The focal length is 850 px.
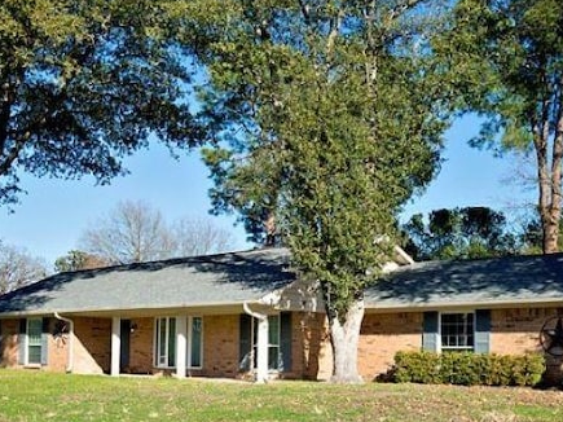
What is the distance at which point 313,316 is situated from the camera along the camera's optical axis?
23.7 metres

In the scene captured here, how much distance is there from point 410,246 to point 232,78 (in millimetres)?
14449

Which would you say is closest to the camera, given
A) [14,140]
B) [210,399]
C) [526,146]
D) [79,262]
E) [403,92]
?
[210,399]

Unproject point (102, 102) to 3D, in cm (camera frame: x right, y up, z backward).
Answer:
(-513, 311, -2485)

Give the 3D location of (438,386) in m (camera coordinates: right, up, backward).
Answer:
(3.47, -3.89, -18.67)

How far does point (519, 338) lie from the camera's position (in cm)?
1971

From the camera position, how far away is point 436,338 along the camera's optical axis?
832 inches

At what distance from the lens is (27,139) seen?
25.0 m

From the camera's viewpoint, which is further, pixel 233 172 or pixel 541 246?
pixel 541 246

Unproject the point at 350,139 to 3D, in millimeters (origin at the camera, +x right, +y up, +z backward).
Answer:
(1625, 1700, -20093)

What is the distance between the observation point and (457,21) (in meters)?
21.6

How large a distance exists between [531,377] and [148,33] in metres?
12.4

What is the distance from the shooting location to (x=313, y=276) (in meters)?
21.3

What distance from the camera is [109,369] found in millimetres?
27637

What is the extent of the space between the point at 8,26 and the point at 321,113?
727 centimetres

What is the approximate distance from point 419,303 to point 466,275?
226 cm

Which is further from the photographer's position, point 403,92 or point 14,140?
point 14,140

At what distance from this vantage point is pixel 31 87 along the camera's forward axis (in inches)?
929

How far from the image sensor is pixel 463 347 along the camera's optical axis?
68.1 feet

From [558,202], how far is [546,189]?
63cm

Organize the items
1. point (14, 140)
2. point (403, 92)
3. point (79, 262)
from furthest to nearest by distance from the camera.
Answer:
point (79, 262) > point (14, 140) > point (403, 92)

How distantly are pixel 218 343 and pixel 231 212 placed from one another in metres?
3.79

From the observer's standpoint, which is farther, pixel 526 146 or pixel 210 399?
pixel 526 146
